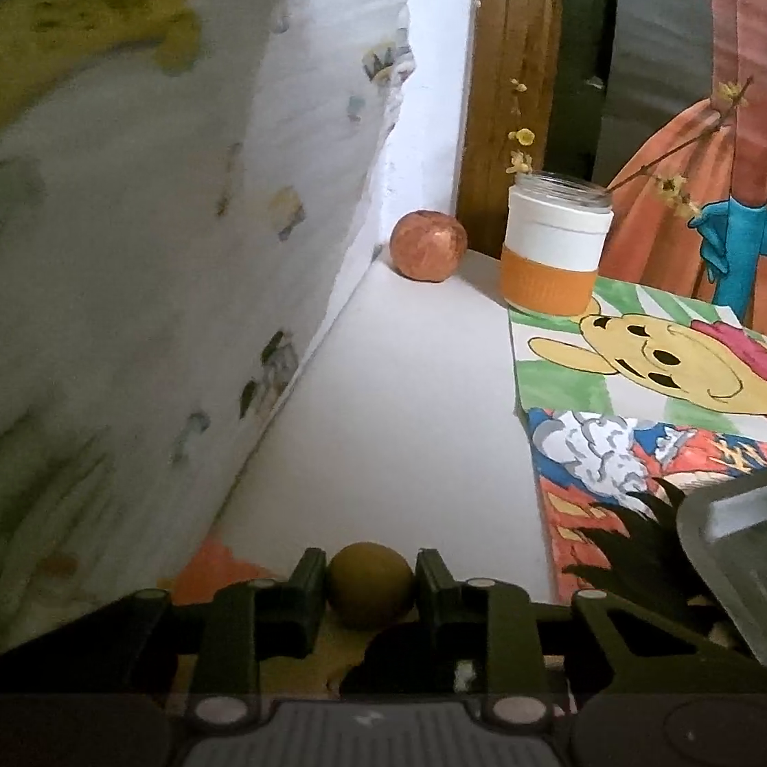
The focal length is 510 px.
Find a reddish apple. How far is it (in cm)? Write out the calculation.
Pixel: (429, 245)
Opposite edges: (388, 246), (467, 246)
Apparent span = 467 - 388 = 79 px
Actual span ~ 6.4 cm
Depth = focal length * actual span / apparent span = 510 * 6.4 / 79 = 41.3 cm
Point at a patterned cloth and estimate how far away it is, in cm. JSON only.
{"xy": [91, 238], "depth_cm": 5.8}
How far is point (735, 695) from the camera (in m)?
0.049
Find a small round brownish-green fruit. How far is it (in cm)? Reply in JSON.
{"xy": [369, 585], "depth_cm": 14.0}
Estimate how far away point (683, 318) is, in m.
0.402
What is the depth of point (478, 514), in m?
0.204
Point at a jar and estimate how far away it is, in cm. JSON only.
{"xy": [558, 252], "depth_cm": 34.1}
